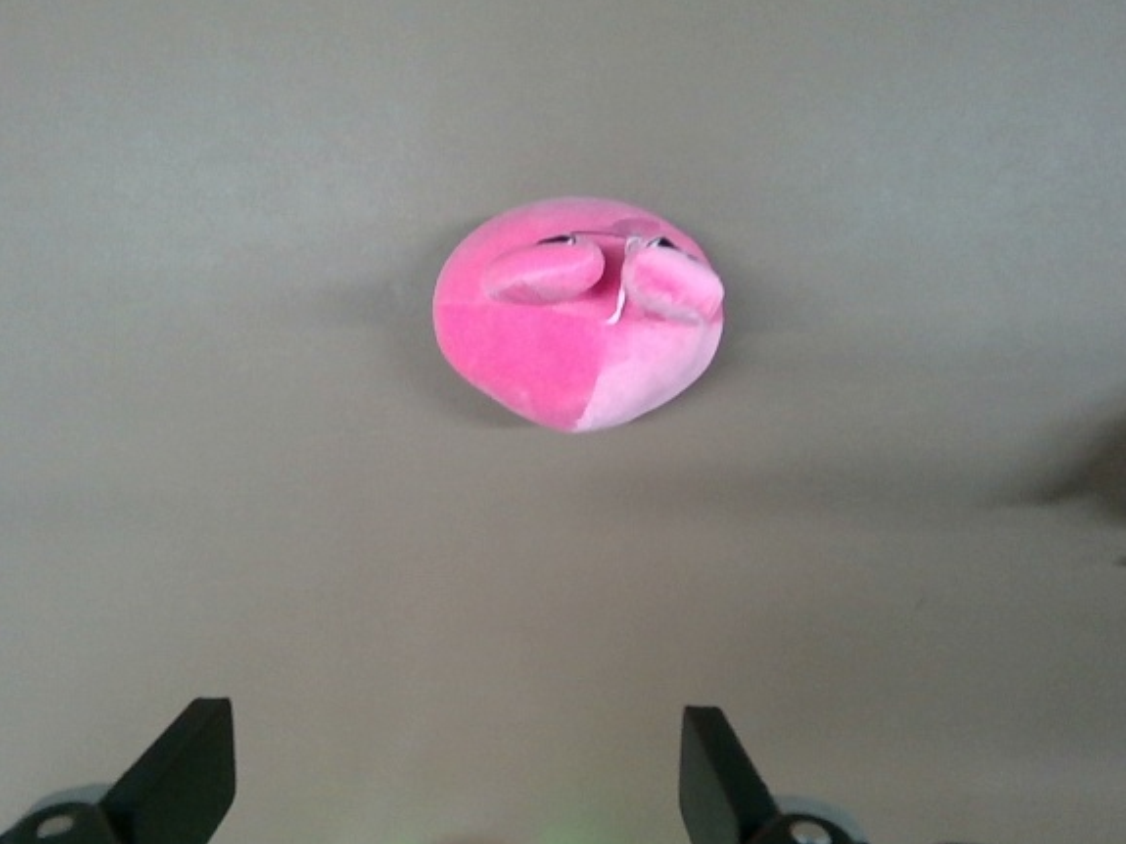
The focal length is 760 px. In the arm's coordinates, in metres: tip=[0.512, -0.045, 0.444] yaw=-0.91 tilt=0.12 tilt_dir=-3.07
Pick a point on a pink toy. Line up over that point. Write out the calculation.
Pink toy: pixel (574, 306)
Going straight down, the gripper lands at: (528, 444)
Gap right in the picture ≈ 0.031 m
Gap up in the picture ≈ 0.099 m
Picture right, in the arm's axes = (cos(yaw), sin(yaw)) = (cos(-0.91), sin(-0.91)) = (0.614, -0.790)
Picture up, in the arm's axes = (-sin(yaw), cos(yaw)) = (0.790, 0.614)
Move = gap right × picture right + gap up × picture up = 0.031 × (0.614, -0.790) + 0.099 × (0.790, 0.614) = (0.097, 0.036) m
Goal = tip + move = (0.512, -0.045) + (0.097, 0.036) = (0.609, -0.009) m
Length of the move = √(0.097² + 0.036²) = 0.103 m
Lined up before the move (within 0.02 m)? 0.103 ≥ 0.02, so no
